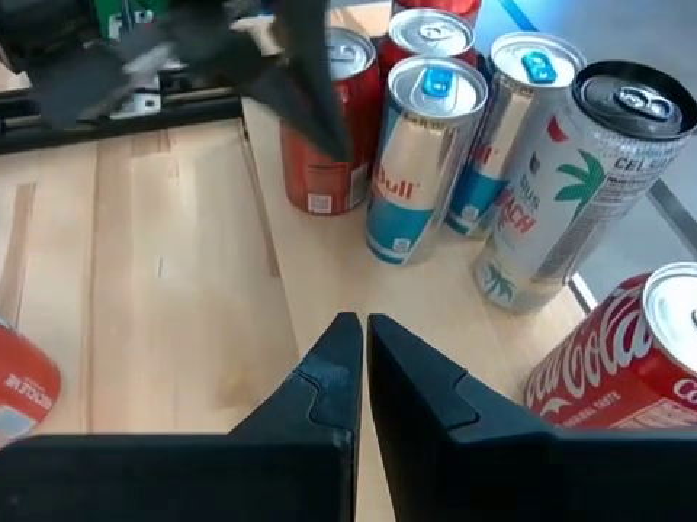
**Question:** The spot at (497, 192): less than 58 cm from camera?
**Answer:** Yes

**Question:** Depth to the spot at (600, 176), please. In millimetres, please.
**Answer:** 213

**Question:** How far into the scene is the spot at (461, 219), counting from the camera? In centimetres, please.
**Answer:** 34.4

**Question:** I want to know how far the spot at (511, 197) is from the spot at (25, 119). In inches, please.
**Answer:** 18.1

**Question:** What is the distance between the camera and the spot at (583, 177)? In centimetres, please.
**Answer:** 21.7

